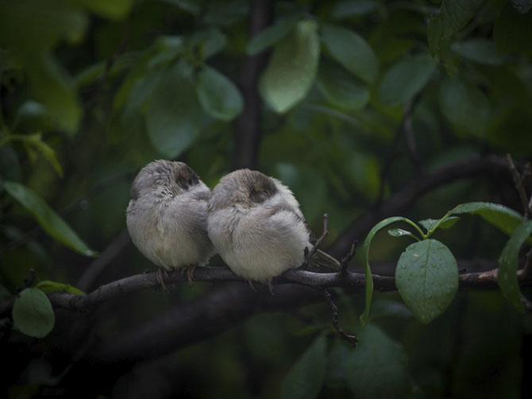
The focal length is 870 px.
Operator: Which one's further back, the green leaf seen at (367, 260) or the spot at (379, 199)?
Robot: the spot at (379, 199)
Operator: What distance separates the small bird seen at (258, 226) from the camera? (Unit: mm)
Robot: 590 millimetres
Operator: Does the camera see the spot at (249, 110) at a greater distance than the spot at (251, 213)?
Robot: yes
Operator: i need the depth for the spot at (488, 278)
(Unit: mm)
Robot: 488 millimetres
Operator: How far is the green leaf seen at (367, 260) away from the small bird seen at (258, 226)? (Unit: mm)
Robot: 114 millimetres
